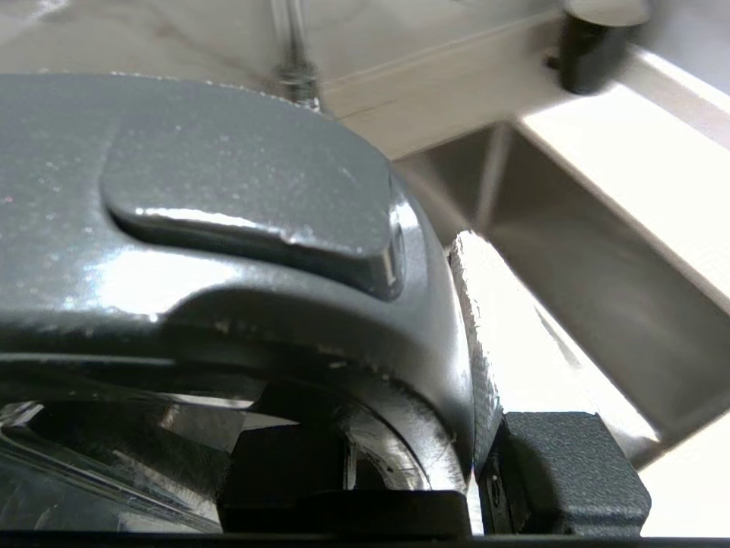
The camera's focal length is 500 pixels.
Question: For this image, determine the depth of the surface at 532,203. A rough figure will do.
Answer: The surface at 532,203 sits about 23 in away.

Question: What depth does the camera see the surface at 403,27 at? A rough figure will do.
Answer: Maybe 21 in.

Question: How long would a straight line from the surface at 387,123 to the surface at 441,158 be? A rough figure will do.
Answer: The distance is about 3 in.

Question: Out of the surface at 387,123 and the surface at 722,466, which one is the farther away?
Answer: The surface at 387,123 is the farther one.

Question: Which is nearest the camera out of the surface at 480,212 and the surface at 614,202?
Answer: The surface at 614,202, it seems.

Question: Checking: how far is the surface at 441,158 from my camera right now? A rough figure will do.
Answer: Its depth is about 24 in.

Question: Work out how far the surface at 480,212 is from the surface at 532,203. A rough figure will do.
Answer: About 3 in.

